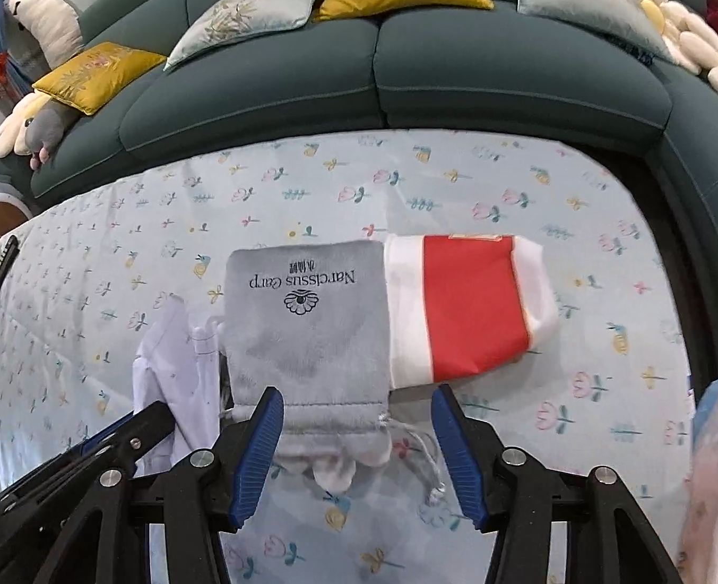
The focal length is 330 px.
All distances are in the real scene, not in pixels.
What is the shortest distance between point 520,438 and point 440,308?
80mm

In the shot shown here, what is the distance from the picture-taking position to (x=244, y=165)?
28.1 cm

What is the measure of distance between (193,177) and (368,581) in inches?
14.20

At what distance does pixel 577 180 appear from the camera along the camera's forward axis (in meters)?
0.215

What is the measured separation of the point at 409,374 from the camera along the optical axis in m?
0.140

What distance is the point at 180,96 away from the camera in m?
0.602

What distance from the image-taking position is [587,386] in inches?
5.72

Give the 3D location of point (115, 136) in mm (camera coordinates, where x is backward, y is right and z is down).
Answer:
(-666, -683, -454)

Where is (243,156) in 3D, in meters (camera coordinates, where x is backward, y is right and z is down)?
(-0.290, -0.112, -0.134)

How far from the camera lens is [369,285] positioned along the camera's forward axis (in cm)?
14.2

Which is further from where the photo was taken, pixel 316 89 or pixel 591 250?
pixel 316 89

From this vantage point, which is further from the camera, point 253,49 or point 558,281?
point 253,49

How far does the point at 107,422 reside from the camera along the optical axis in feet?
0.591

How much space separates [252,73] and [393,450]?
2.400ft

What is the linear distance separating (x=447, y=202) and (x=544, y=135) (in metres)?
0.605

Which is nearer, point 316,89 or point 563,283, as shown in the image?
point 563,283

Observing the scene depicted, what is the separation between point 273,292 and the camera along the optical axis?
14.4 cm

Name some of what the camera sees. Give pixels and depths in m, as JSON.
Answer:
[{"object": "grey pouch", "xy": [305, 328], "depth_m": 0.139}]
